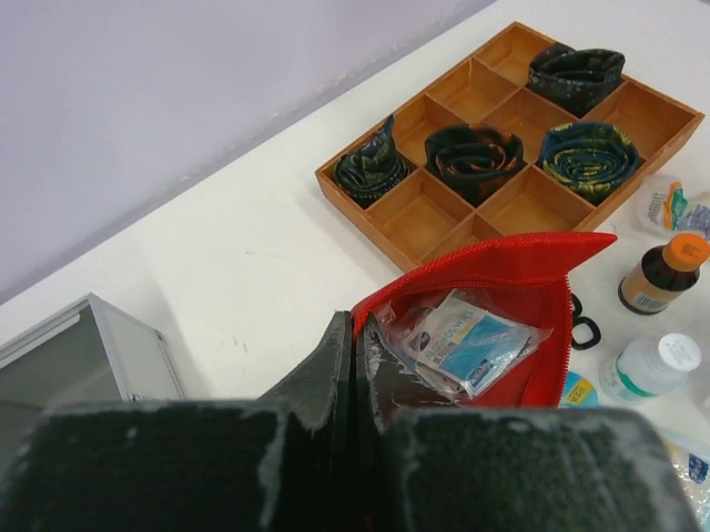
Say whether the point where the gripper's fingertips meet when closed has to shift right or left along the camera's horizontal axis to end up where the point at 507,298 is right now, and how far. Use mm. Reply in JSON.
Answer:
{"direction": "right", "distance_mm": 72}

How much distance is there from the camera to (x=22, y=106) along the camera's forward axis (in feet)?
1.397

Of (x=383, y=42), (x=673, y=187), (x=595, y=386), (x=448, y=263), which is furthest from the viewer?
(x=383, y=42)

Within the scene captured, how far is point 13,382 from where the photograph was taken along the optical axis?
41.9cm

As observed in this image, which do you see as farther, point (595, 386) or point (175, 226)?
point (175, 226)

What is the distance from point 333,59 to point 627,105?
1.245 ft

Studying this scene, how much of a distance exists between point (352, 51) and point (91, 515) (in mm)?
656

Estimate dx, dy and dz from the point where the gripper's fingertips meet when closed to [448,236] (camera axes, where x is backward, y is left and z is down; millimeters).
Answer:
(-296, -91, -49)

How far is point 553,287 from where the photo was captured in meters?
0.198

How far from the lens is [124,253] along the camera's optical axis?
1.835 feet

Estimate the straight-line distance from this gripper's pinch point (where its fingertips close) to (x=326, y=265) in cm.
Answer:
35.7

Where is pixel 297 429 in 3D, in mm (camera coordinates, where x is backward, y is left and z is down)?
(-37, 6, 14)

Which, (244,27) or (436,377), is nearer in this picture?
(436,377)

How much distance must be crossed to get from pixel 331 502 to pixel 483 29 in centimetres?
72.5

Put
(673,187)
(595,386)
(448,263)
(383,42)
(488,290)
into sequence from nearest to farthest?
(448,263), (488,290), (595,386), (673,187), (383,42)

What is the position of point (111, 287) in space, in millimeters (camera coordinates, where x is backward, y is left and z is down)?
(-538, 314, 28)

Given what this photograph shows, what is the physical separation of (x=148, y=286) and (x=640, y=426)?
57.3 cm

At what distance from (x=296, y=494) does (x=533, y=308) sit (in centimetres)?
19.0

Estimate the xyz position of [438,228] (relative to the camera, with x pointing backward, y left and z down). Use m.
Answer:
(-0.498, -0.088, -0.042)

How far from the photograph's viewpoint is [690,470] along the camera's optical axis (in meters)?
0.349

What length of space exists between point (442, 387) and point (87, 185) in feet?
1.690

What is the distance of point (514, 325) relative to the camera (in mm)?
211

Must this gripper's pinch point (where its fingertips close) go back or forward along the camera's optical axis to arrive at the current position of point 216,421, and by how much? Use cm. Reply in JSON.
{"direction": "back", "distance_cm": 11.6}

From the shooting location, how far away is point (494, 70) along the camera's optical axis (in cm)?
54.0

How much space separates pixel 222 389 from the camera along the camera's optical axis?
45.6cm

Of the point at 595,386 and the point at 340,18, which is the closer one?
the point at 595,386

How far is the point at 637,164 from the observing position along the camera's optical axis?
17.27 inches
